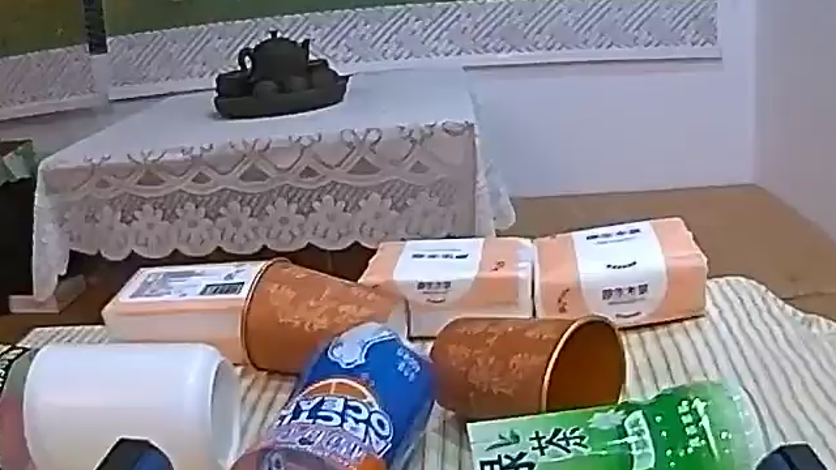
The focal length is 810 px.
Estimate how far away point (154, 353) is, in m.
0.37
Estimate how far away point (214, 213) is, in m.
1.21
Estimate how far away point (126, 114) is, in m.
1.84
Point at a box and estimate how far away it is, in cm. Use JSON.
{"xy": [634, 274], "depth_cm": 51.2}
